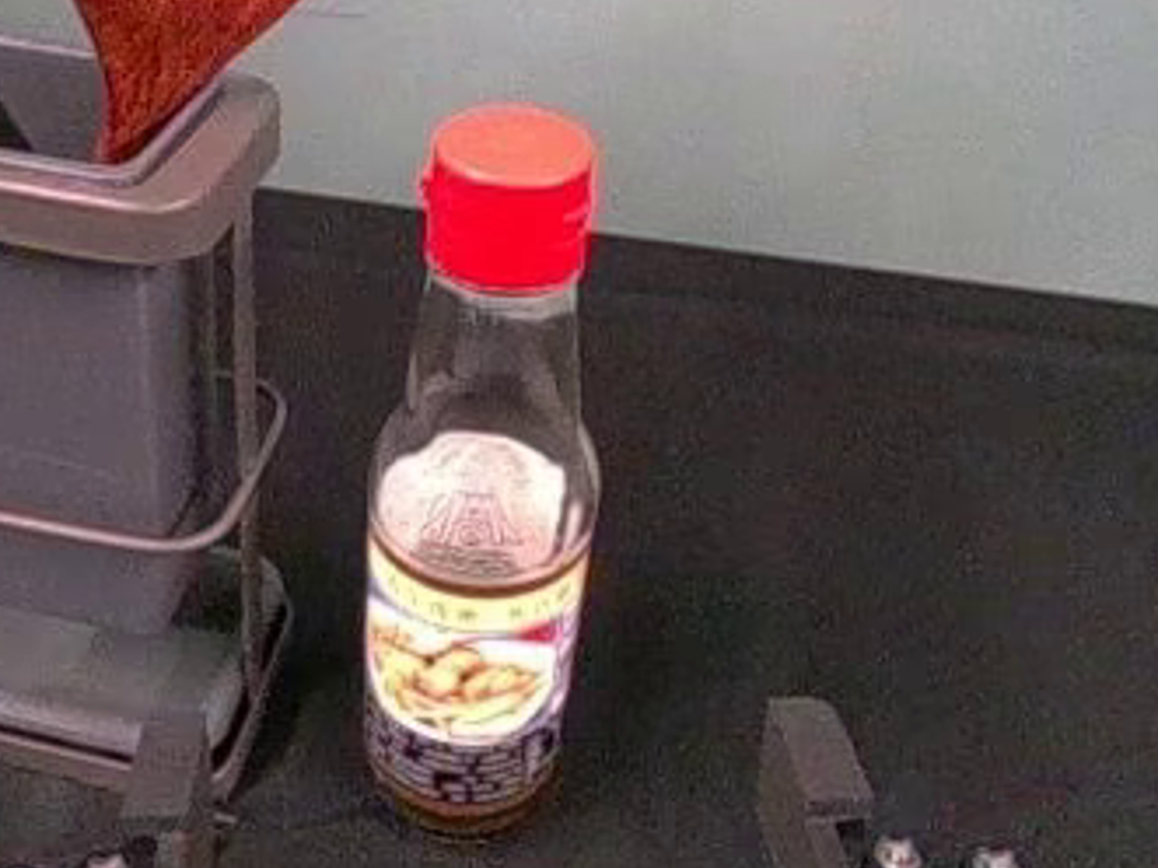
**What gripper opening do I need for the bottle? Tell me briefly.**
Just about 0.043 metres.

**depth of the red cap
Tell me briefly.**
It's 0.233 metres away.

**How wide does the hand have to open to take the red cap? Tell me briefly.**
0.028 metres or so.

